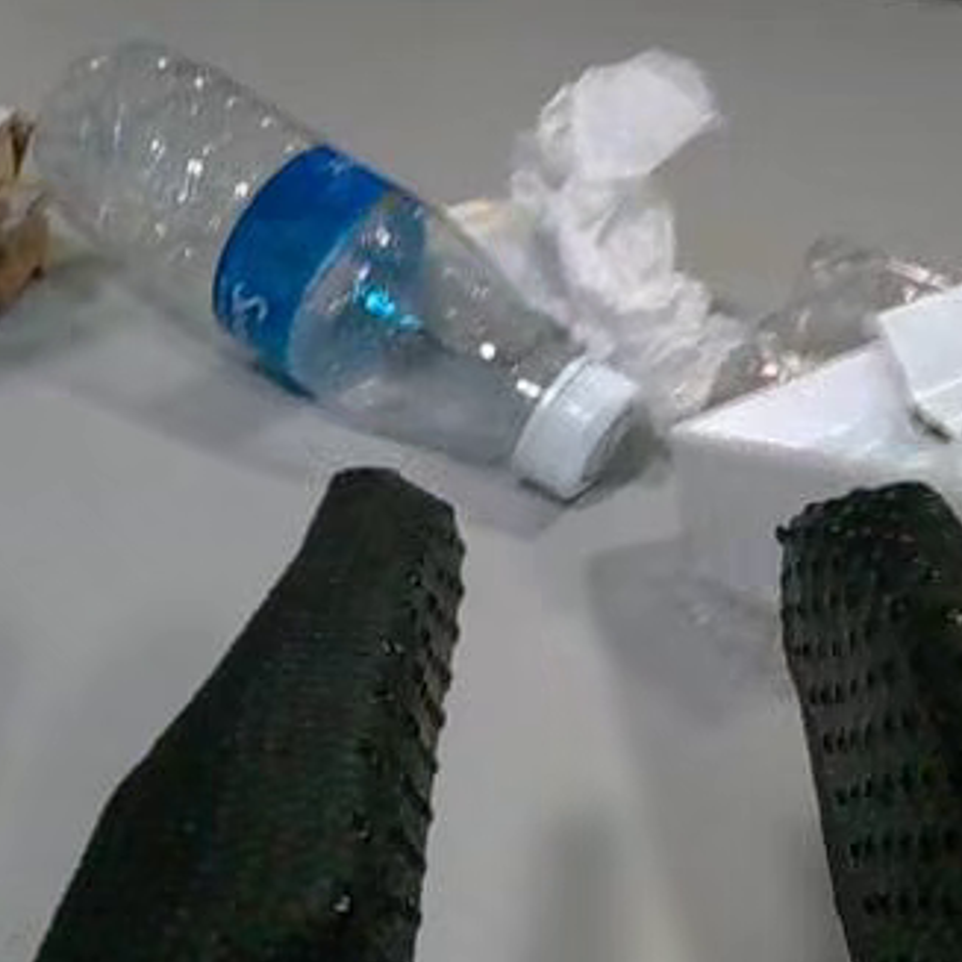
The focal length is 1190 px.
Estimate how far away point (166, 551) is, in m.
0.226
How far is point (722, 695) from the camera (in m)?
0.213
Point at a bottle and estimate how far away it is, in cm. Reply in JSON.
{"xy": [263, 236], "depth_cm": 25.7}
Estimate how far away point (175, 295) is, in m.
0.278
